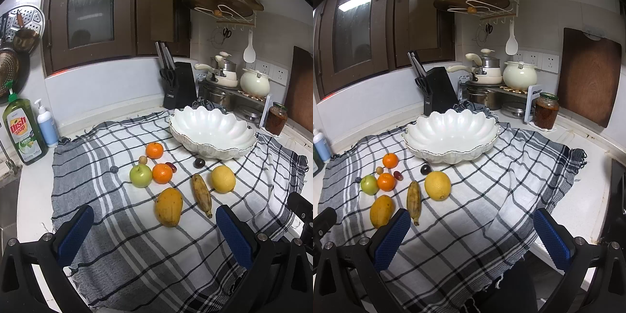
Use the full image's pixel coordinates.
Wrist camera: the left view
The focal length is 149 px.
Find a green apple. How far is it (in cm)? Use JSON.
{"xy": [140, 175], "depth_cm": 30.2}
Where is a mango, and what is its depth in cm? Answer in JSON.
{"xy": [169, 207], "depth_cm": 25.0}
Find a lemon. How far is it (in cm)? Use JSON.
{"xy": [223, 179], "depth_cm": 28.2}
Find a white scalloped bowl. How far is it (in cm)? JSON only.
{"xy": [212, 131], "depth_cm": 50.4}
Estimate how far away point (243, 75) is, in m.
0.532
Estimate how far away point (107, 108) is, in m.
0.579
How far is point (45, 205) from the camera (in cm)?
27.7
